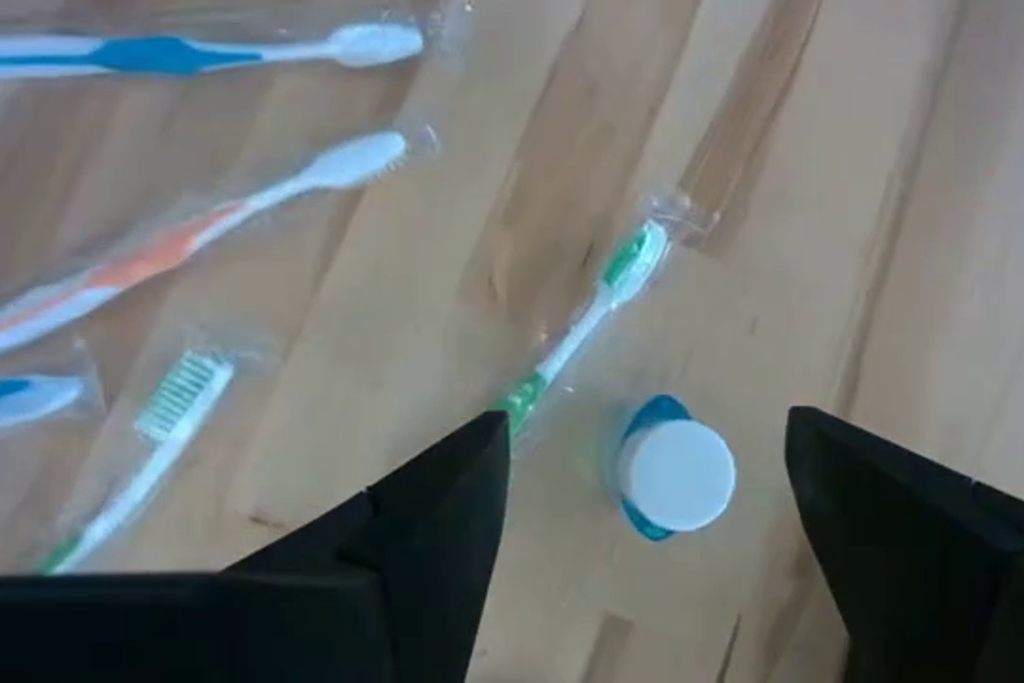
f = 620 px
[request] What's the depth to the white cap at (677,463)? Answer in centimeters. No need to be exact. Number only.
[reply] 12
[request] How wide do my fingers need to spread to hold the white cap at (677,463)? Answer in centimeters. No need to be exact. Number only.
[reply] 2
